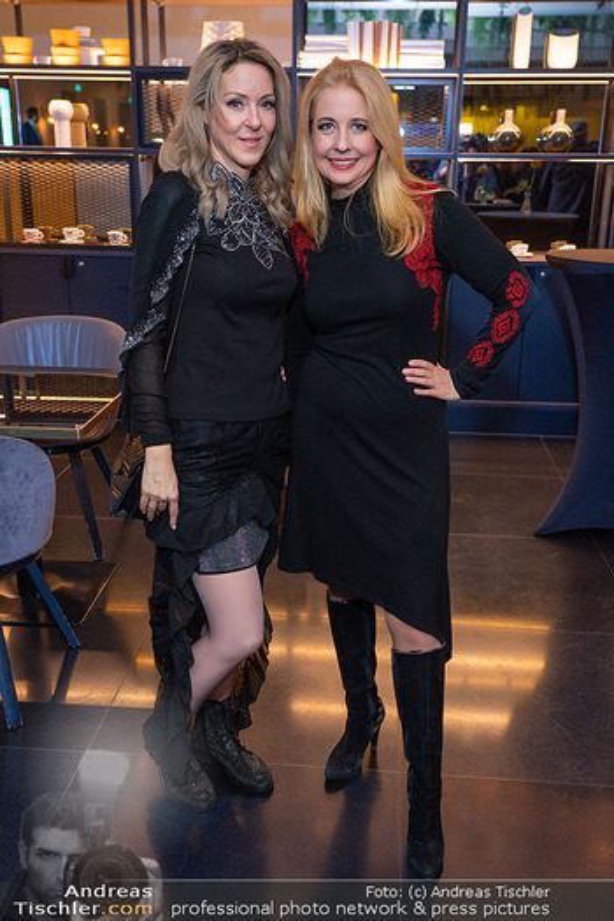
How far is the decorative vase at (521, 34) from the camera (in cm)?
475.5
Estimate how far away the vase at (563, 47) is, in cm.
475.3
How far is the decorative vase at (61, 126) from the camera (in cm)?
511.3
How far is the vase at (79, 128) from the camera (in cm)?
529.9
